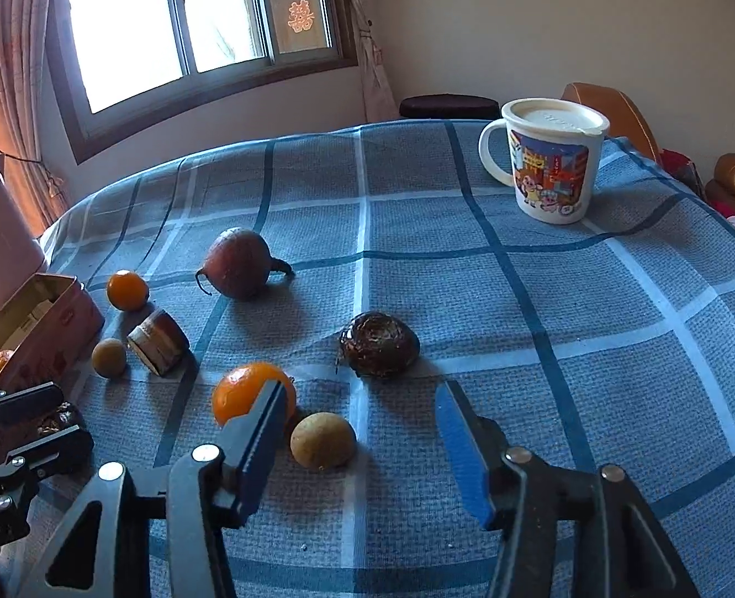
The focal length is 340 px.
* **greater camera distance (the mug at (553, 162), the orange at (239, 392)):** The mug
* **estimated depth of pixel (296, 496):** 5.0 inches
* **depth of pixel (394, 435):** 5.8 inches
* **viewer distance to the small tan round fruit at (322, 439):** 5.1 inches
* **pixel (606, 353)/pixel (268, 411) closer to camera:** Pixel (268, 411)
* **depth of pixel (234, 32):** 48.6 inches
